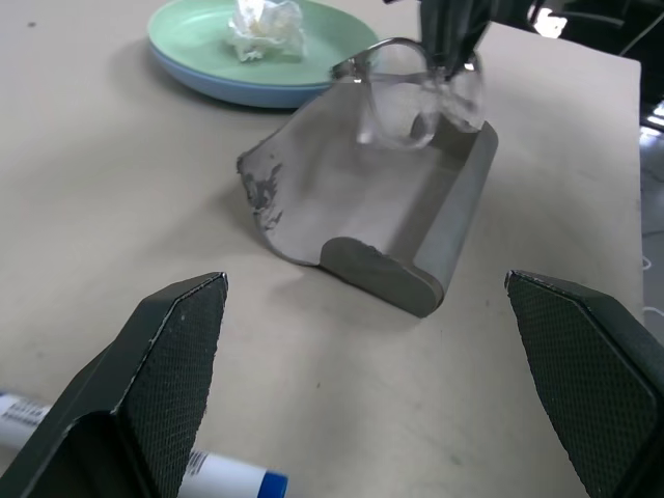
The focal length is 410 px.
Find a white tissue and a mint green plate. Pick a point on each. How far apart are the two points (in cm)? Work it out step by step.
White tissue: pixel (264, 26), depth: about 32.0 cm
Mint green plate: pixel (188, 30), depth: about 34.0 cm
Offset in the image plane: about 6.8 cm
Depth offset = 34.0 - 32.0 = 2.0 cm
Straight-line distance = sqrt(offset in the image plane^2 + depth offset^2) = sqrt(6.8^2 + 2.0^2) = 7.1 cm
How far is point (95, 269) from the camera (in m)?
0.168
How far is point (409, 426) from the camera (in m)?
0.137
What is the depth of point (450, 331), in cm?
16.8
